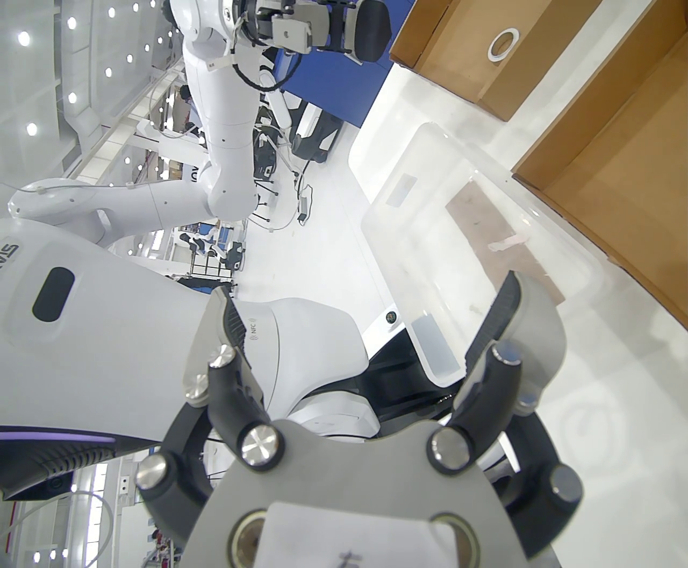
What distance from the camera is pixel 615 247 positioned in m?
0.24

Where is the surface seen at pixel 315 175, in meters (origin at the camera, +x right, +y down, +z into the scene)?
(-0.382, -0.975, 2.600)

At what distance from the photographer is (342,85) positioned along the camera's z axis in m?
1.27

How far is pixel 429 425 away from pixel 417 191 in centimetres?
43.4

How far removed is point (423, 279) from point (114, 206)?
1.838ft

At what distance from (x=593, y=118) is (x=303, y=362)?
481mm

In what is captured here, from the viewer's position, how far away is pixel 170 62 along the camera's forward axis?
5329 mm

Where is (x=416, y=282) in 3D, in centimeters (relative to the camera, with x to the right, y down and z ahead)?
(11.1, 2.0, 44.9)

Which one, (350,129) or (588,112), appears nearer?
(588,112)

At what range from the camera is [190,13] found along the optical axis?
0.28 m

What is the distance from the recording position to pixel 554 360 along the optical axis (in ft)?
0.24

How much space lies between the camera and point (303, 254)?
2.51m

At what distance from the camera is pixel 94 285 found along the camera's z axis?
274 millimetres

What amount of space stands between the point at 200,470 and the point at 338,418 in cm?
46.2

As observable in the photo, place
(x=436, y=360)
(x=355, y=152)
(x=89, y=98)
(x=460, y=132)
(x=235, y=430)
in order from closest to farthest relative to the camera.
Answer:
(x=235, y=430) → (x=436, y=360) → (x=460, y=132) → (x=355, y=152) → (x=89, y=98)

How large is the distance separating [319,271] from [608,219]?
204.3 cm

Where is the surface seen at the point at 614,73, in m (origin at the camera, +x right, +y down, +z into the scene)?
(0.239, -0.182, 0.218)

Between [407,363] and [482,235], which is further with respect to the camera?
[407,363]

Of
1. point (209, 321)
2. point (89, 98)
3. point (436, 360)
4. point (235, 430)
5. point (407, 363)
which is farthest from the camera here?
point (89, 98)

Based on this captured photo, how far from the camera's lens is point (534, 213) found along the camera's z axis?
0.31 m

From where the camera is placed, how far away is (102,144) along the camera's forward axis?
4221mm

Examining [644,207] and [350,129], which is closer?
[644,207]

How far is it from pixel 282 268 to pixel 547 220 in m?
2.80
